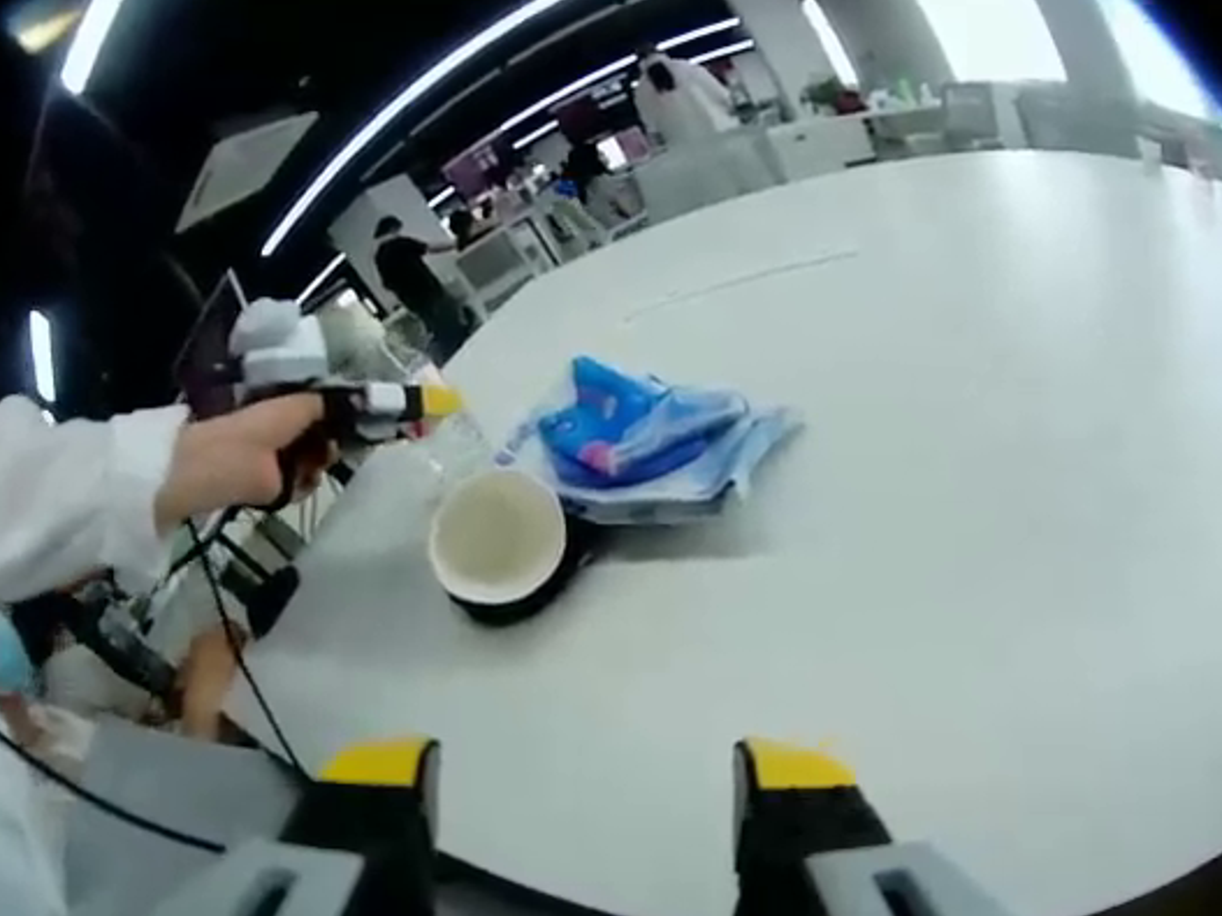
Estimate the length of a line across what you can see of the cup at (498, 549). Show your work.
True span ≈ 7.8 cm
Edge pixels: (455, 601), (549, 489)
Apparent span = √((549 − 455)² + (601 − 489)²) = 146 px
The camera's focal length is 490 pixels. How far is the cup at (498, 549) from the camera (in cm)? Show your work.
Depth = focal length × true span / apparent span = 490 × 7.8 / 146 = 26.2 cm
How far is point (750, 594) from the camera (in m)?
0.215
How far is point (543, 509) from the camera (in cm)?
26.2
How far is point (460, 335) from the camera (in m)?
3.486
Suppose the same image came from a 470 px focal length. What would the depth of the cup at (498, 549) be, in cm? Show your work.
Depth = focal length × true span / apparent span = 470 × 7.8 / 146 = 25.1 cm
